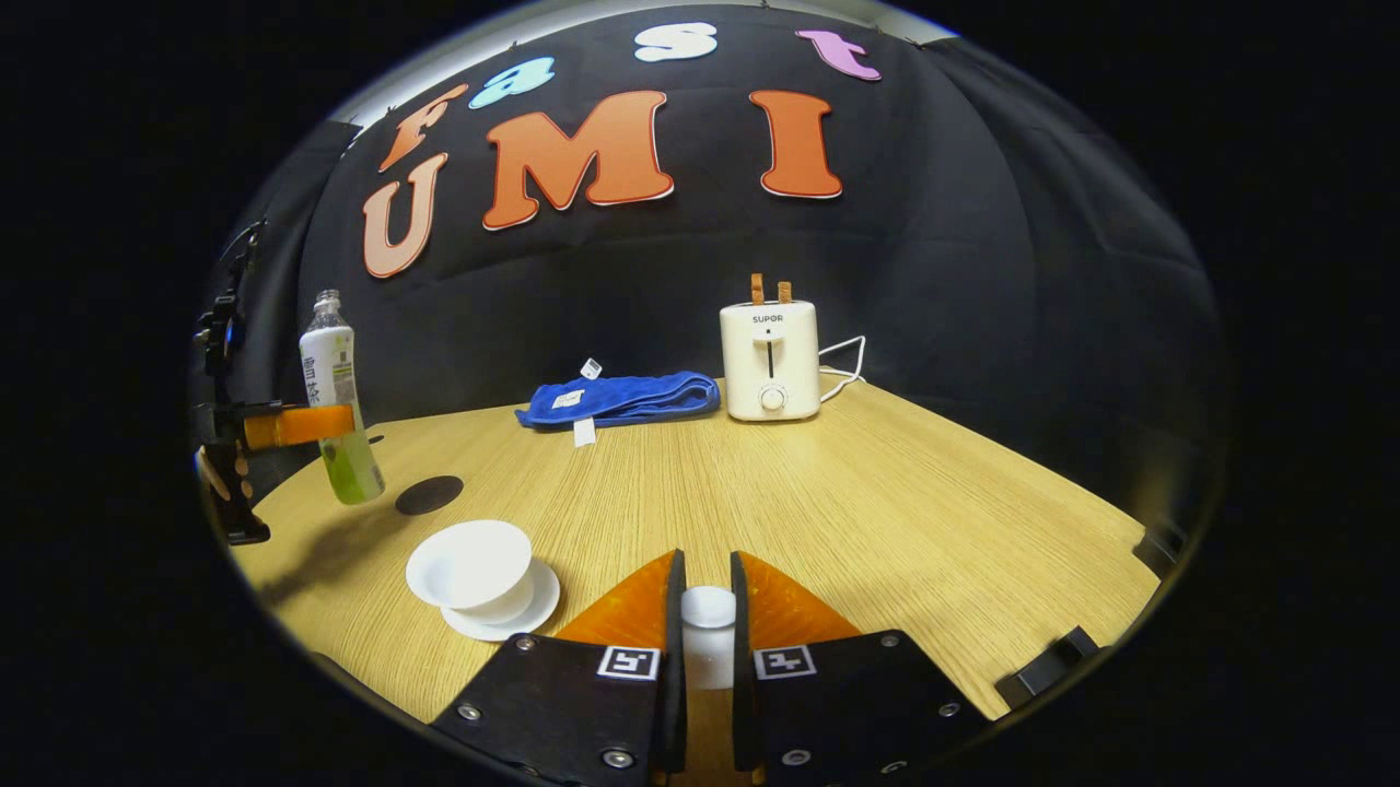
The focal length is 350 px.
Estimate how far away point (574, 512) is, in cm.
29.5
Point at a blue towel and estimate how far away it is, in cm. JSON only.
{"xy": [619, 400], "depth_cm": 53.9}
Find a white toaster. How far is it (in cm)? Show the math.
Pixel: (766, 329)
Edge pixels: (723, 363), (817, 357)
Size in the image = sqrt((817 - 723)**2 + (363 - 357)**2) = 94 px
Actual size ~ 12.3 cm
Depth = focal length * actual size / size in the image = 350 * 12.3 / 94 = 45.8 cm
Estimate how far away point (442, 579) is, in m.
0.133
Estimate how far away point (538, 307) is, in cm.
60.6
